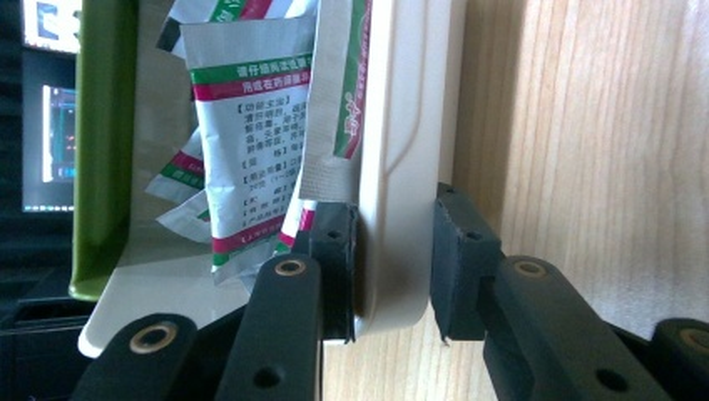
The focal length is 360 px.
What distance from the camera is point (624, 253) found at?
0.300ft

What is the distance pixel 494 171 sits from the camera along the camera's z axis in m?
0.129

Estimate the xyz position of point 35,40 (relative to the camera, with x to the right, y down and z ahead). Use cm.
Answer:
(-113.5, -57.1, 128.6)

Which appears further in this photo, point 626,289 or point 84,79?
point 84,79

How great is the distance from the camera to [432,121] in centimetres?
9.1

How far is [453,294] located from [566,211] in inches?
2.06

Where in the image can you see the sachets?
(253,151)

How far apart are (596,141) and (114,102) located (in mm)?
169

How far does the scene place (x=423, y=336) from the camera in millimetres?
160

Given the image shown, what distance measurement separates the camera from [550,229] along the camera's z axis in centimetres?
10.9

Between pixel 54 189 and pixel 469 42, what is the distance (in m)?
1.809

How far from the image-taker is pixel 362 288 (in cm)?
9.1

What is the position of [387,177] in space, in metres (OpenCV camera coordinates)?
(0.008, -0.006, 0.089)

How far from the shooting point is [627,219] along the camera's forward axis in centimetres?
9.1

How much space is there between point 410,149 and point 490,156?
53mm

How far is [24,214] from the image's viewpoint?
5.377 ft

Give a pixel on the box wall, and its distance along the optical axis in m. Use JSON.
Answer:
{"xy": [402, 167], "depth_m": 0.090}

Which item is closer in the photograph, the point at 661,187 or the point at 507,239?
the point at 661,187
